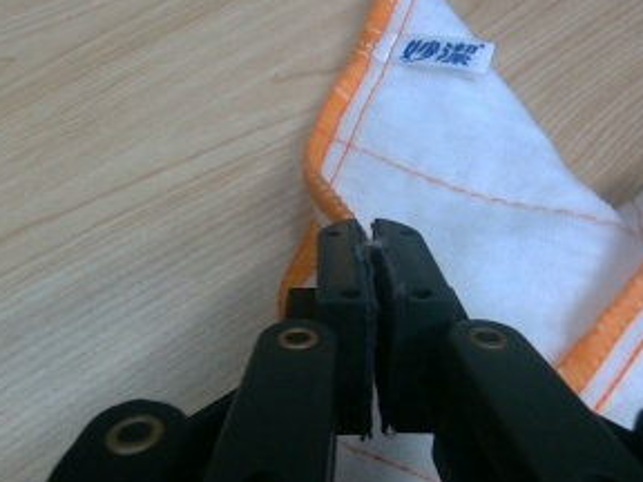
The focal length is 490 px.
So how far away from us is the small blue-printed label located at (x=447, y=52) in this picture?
about 14.9 cm
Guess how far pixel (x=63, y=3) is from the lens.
about 17.3 cm
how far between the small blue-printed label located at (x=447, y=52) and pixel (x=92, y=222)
about 11.7 cm
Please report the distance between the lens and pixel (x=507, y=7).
about 18.3 cm
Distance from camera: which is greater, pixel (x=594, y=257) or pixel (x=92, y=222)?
pixel (x=92, y=222)
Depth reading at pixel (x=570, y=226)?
about 12.0 cm
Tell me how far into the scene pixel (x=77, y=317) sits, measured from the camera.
about 12.7 cm
